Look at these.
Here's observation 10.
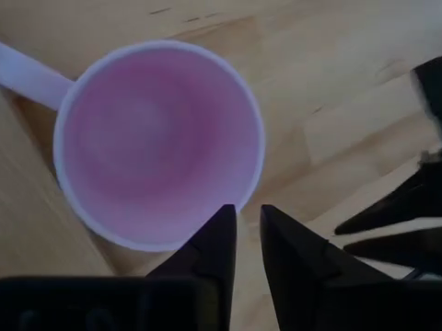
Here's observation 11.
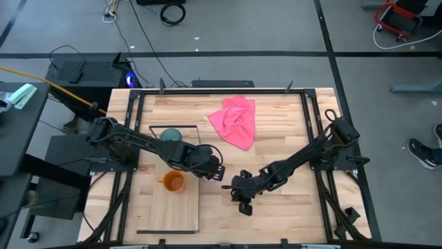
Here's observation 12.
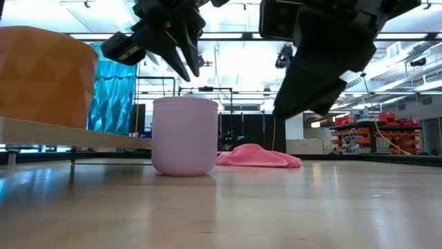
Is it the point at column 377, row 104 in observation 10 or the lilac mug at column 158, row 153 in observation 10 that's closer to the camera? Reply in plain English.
Of the point at column 377, row 104 in observation 10 and the lilac mug at column 158, row 153 in observation 10, nearest the camera position is the lilac mug at column 158, row 153 in observation 10.
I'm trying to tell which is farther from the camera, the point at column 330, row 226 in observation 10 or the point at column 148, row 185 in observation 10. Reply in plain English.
Depth comparison of the point at column 330, row 226 in observation 10 and the point at column 148, row 185 in observation 10: the farther is the point at column 330, row 226 in observation 10.
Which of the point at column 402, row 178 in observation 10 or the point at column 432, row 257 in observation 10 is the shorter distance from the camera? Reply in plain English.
Comparing the point at column 402, row 178 in observation 10 and the point at column 432, row 257 in observation 10, the smaller distance from the camera belongs to the point at column 432, row 257 in observation 10.
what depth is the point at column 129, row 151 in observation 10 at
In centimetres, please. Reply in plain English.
The point at column 129, row 151 in observation 10 is at a depth of 19.4 cm.
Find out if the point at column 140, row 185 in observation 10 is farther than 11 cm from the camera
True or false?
true
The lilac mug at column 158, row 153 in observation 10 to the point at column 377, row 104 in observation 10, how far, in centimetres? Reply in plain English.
The 3D distance between the lilac mug at column 158, row 153 in observation 10 and the point at column 377, row 104 in observation 10 comes to 21.7 cm.
